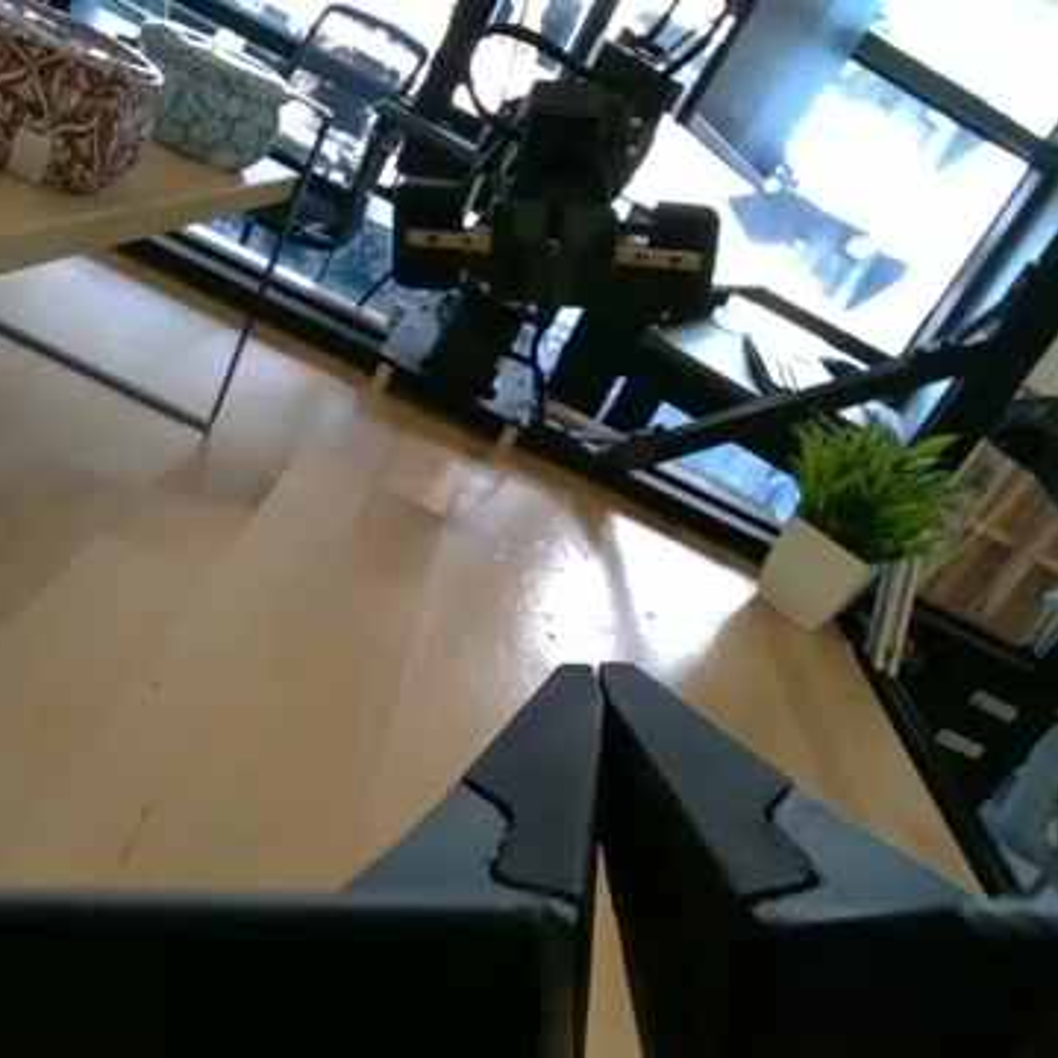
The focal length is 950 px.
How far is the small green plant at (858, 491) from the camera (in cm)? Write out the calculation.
Actual size ≈ 11.2 cm
Opposite edges: (802, 496), (960, 484)
Apparent size = √((960 − 802)² + (496 − 484)²) = 158 px
Depth = focal length × actual size ÷ apparent size = 950 × 11.2 ÷ 158 = 67.3 cm
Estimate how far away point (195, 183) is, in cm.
35.7
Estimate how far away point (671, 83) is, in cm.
57.6
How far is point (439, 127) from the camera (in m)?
1.16
